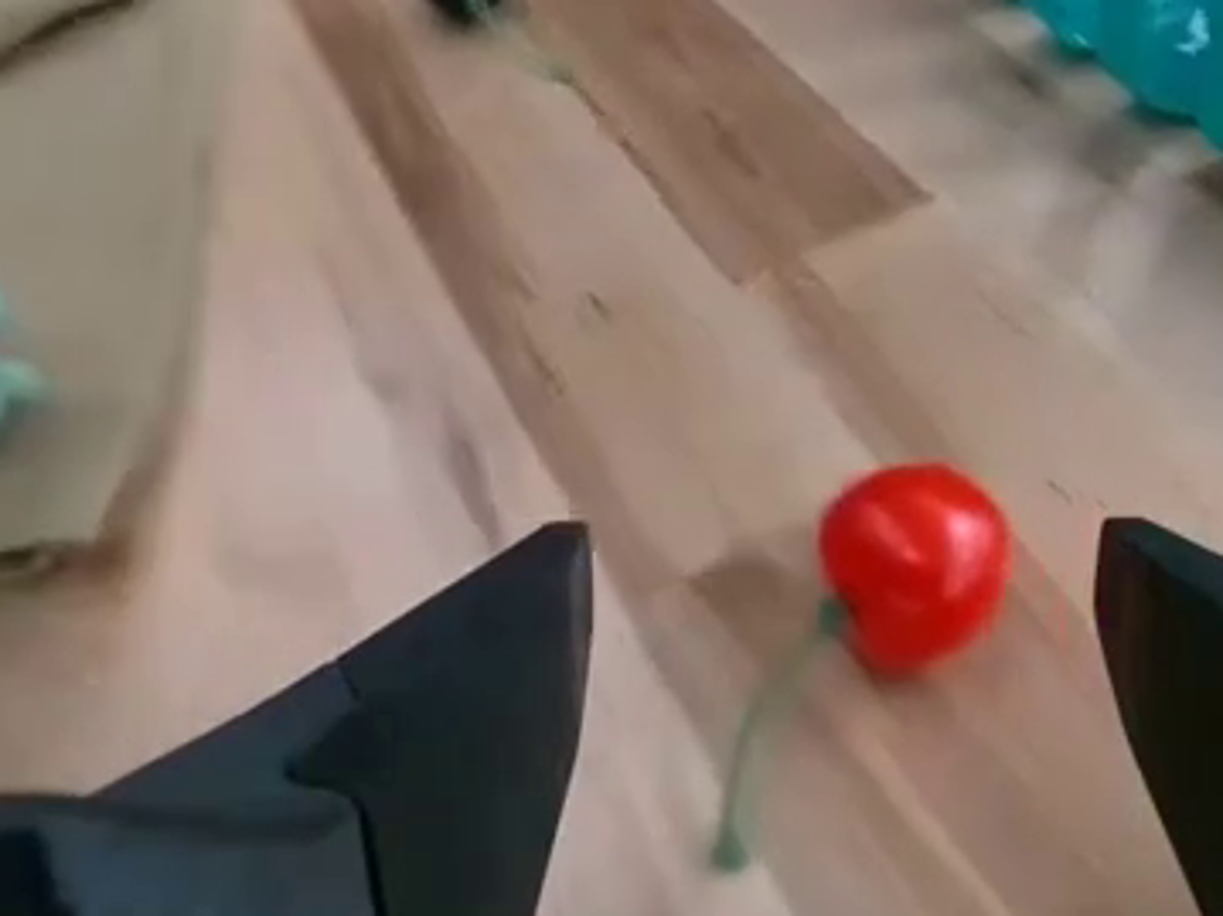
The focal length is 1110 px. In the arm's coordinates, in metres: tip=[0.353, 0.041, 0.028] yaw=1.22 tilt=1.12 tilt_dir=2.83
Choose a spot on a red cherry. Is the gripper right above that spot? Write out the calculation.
Red cherry: pixel (914, 563)
Spot straight below the gripper: (861, 743)
Offset right in the picture ~ 0.007 m
Offset up in the picture ~ 0.014 m
Picture right, in the arm's axes = (cos(yaw), sin(yaw)) = (cos(1.22), sin(1.22)) = (0.344, 0.939)
Picture up, in the arm's axes = (-sin(yaw), cos(yaw)) = (-0.939, 0.344)
Move = offset right * picture right + offset up * picture up = 0.007 * (0.344, 0.939) + 0.014 * (-0.939, 0.344) = (-0.011, 0.011) m
Goal = tip + move = (0.353, 0.041) + (-0.011, 0.011) = (0.342, 0.052) m
Length of the move = sqrt((-0.011)**2 + 0.011**2) = 0.016 m
Lined up (within 0.02 m)? 0.016 < 0.02, so yes
